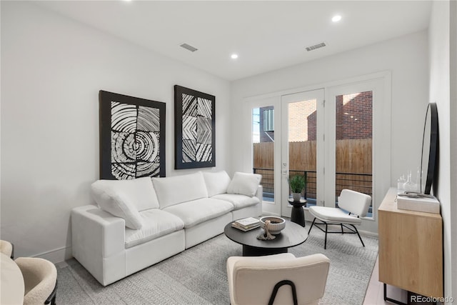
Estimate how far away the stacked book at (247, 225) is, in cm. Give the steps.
Endpoints: (231, 226), (260, 221)
Actual size ~ 32.9 cm
Size in the image = sqrt((260 - 231)**2 + (226 - 221)**2) = 29 px
Focal length ~ 230 px
Distance from the camera = focal length * actual size / size in the image = 230 * 32.9 / 29 = 260.9 cm
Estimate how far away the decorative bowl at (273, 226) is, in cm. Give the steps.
Endpoints: (260, 225), (285, 225)
Actual size ~ 25.3 cm
Size in the image = 285 - 260 = 25 px
Distance from the camera = focal length * actual size / size in the image = 230 * 25.3 / 25 = 232.8 cm
